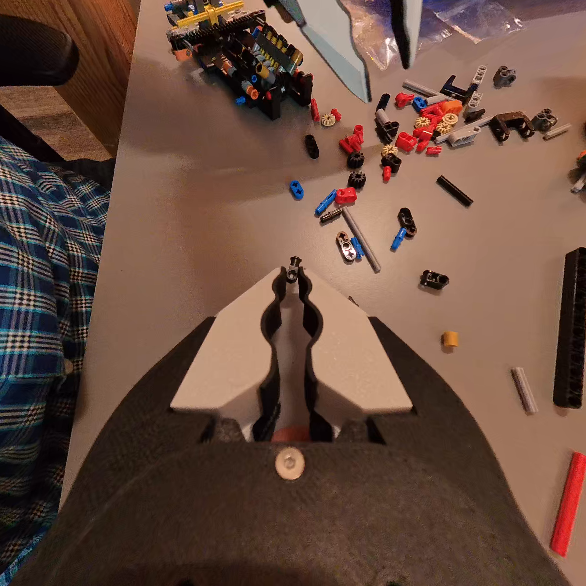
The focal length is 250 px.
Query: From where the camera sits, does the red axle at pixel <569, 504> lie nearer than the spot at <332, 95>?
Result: yes
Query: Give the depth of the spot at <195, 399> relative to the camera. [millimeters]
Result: roughly 65mm
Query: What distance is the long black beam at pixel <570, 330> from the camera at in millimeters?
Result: roughly 144mm
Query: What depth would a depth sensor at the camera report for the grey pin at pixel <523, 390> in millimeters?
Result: roughly 138mm
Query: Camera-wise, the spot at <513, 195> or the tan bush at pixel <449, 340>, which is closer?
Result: the tan bush at pixel <449, 340>
